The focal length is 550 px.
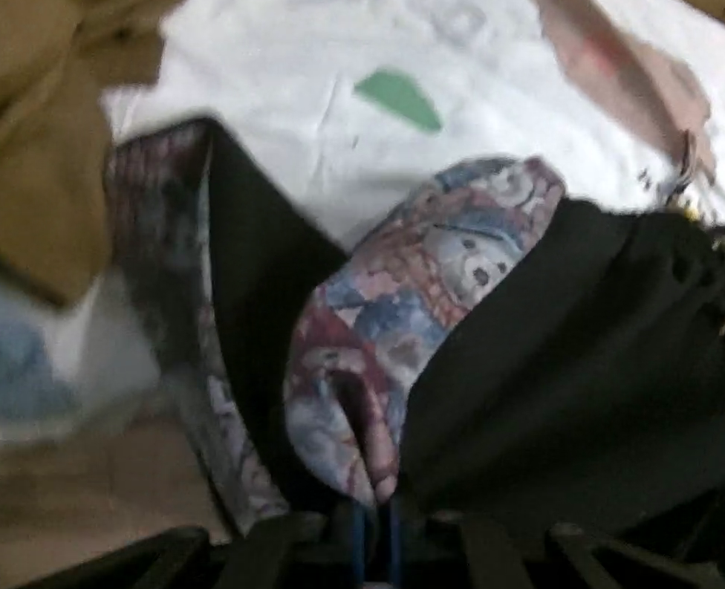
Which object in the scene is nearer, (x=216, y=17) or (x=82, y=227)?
(x=82, y=227)

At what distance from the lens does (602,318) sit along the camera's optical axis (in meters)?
0.24

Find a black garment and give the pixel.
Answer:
(636, 359)

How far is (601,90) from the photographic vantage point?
369 mm

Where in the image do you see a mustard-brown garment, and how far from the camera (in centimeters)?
[27, 47], 20.8 centimeters

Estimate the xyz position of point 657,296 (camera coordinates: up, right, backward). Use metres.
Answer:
(0.002, 0.144, -0.246)

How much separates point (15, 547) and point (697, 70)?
61.4 centimetres

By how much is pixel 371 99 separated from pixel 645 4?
1.175 ft

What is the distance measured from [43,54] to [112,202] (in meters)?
0.09

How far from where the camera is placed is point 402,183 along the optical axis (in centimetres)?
29.7

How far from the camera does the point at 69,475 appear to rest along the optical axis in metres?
0.20

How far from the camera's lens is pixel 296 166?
28.5 cm

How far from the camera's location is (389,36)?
0.34 meters

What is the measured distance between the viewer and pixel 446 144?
31.5cm

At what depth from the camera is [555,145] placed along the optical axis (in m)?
0.34

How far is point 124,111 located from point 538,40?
0.958 feet

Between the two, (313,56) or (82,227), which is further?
(313,56)

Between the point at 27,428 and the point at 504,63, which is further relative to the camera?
the point at 504,63

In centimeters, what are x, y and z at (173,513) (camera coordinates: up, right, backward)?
(-8.4, -7.5, -19.8)

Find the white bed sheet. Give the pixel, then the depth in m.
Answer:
(376,10), 0.343 m
